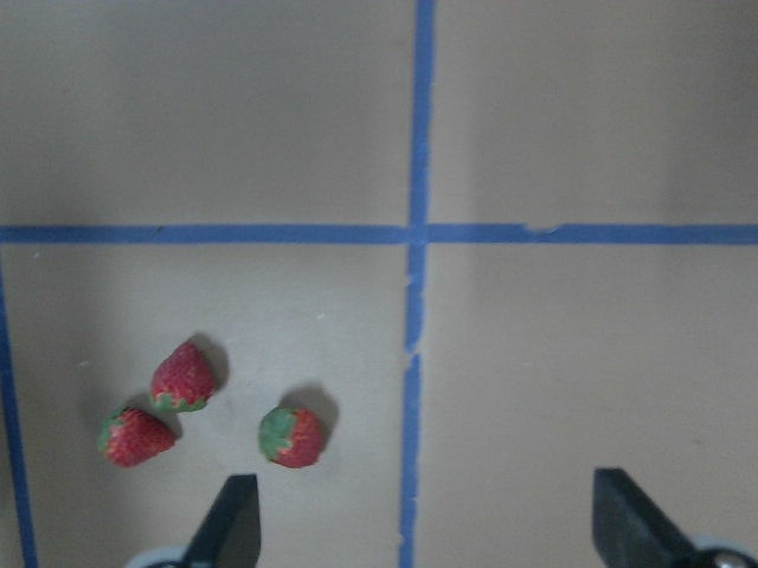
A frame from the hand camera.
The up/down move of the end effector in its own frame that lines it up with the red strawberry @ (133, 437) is 4 centimetres down.
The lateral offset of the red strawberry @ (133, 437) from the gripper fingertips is 14 centimetres to the left.
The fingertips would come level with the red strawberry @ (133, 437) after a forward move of 13 centimetres.
